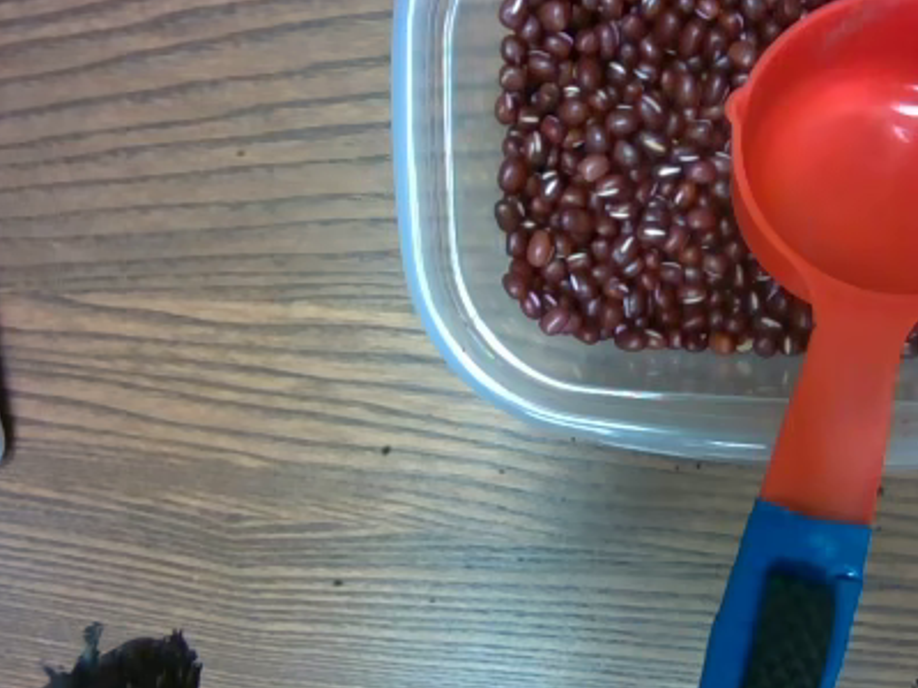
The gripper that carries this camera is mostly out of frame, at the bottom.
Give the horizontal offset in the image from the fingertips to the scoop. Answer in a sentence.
The TCP must translate sideways to align with the scoop, by 0.074 metres right.
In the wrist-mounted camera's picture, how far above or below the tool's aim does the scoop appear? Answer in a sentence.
The up/down move of the end effector in its own frame that lines it up with the scoop is 0.052 metres up.
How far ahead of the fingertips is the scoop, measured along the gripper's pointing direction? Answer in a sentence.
The forward distance from the fingertips along the gripper's pointing direction to the scoop is 0.093 metres.
